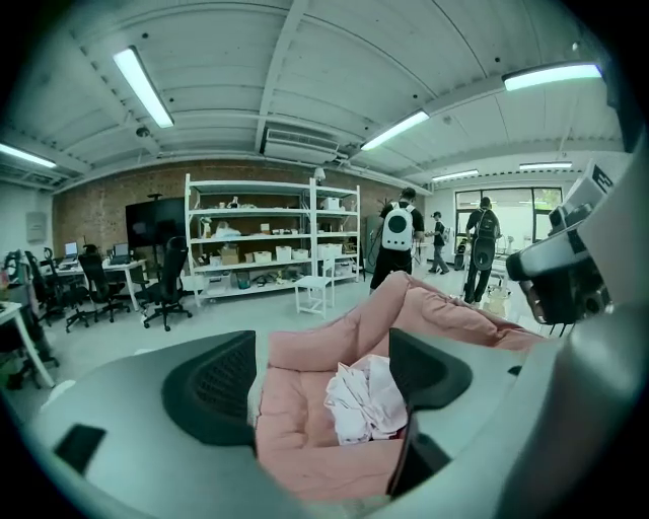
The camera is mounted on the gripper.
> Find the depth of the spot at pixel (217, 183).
about 2.01 meters
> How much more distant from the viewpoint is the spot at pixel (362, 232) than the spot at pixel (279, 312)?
about 2.13 meters
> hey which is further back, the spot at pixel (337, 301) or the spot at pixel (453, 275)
the spot at pixel (453, 275)
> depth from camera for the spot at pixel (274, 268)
about 3.28 meters
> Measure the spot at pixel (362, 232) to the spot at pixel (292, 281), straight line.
about 2.52 meters
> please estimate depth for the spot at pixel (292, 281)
about 2.98 meters
